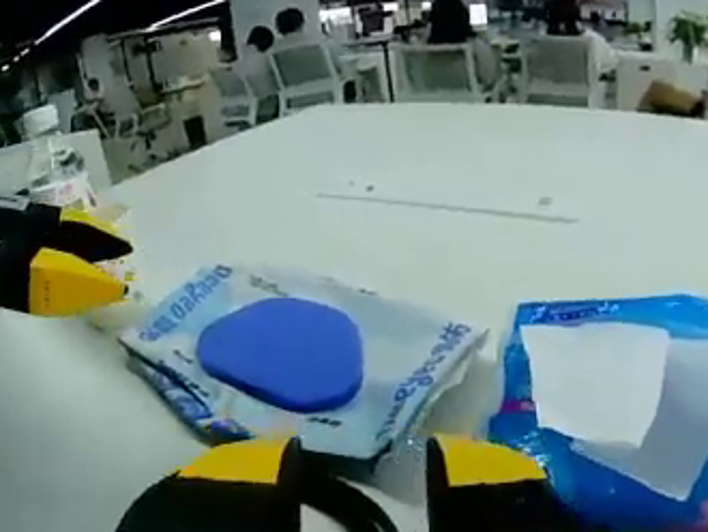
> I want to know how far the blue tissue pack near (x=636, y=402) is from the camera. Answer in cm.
12.1
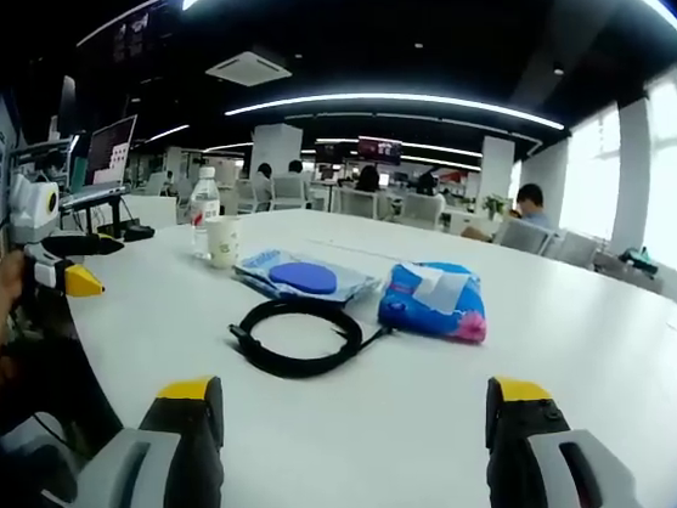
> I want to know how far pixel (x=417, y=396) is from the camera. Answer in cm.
19.0
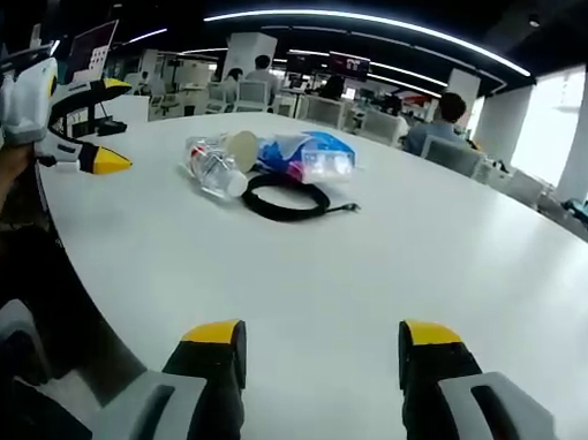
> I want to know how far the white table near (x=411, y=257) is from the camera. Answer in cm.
28.3
